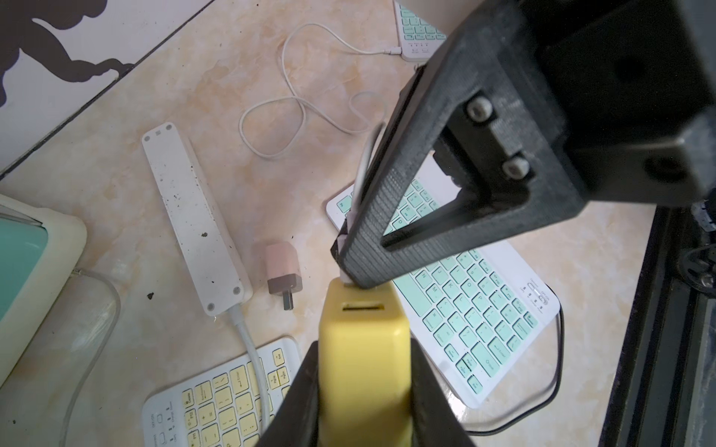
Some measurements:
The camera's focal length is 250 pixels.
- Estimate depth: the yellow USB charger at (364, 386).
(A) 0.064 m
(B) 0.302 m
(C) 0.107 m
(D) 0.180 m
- (A)
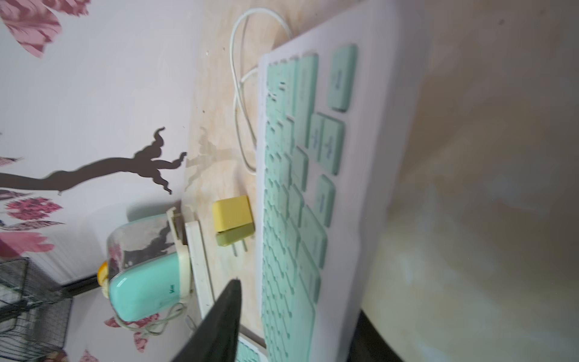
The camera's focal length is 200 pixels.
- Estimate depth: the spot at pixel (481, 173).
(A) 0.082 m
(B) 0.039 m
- (A)
